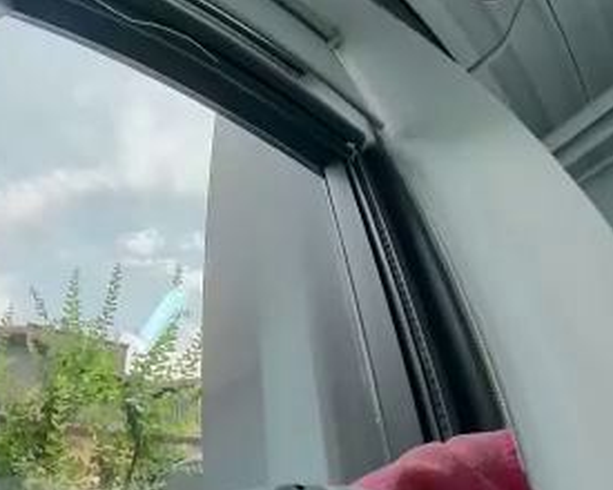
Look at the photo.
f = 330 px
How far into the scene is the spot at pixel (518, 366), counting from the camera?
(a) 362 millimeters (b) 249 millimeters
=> a
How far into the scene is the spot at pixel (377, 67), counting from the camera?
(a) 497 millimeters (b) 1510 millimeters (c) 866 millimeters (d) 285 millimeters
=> c
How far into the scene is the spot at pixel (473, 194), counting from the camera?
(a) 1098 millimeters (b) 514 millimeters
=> b
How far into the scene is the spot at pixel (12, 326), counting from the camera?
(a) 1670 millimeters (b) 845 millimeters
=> a
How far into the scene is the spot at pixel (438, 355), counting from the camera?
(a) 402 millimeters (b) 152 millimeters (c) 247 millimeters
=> a
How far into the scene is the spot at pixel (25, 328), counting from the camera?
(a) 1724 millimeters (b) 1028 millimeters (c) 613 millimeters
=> a
